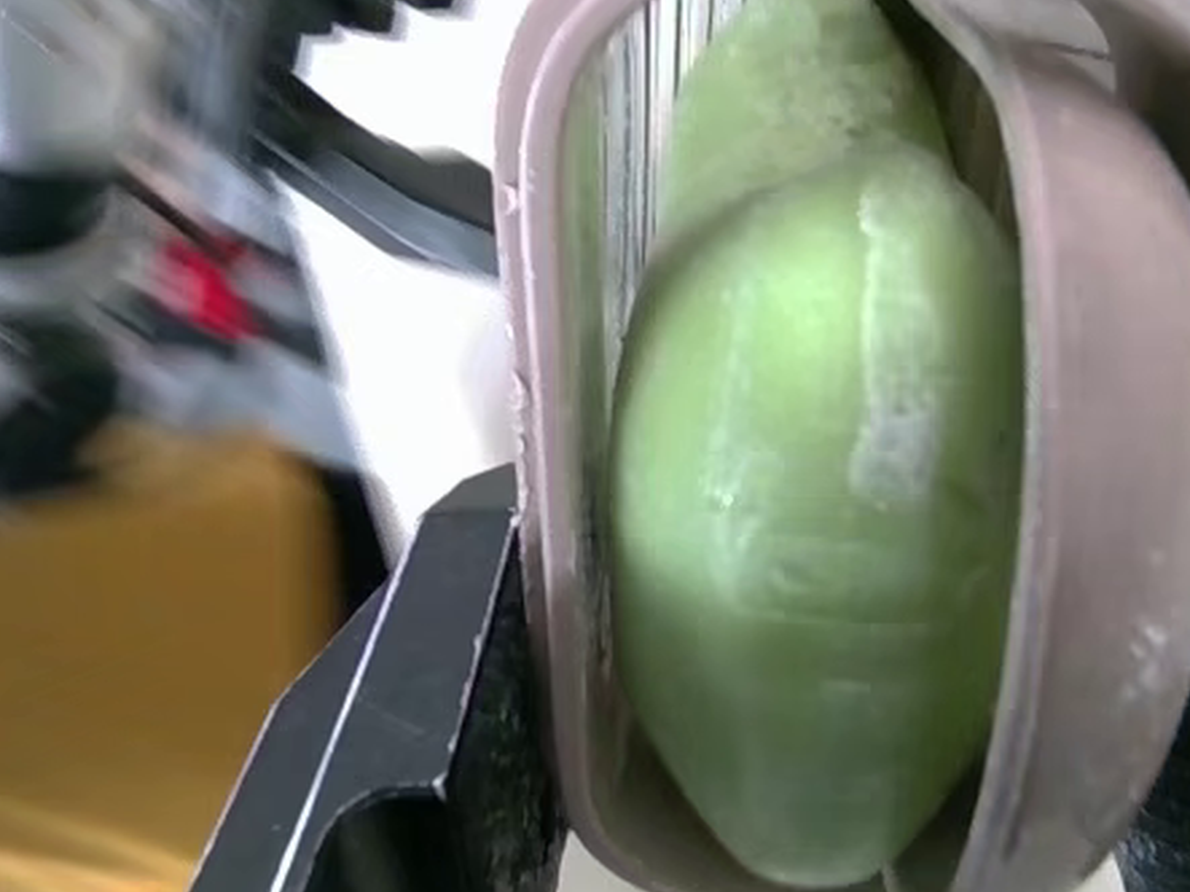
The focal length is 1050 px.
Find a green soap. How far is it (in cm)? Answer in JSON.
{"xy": [820, 490], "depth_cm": 5.7}
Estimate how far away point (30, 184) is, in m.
0.230
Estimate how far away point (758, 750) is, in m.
0.061
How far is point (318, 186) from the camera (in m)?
0.177
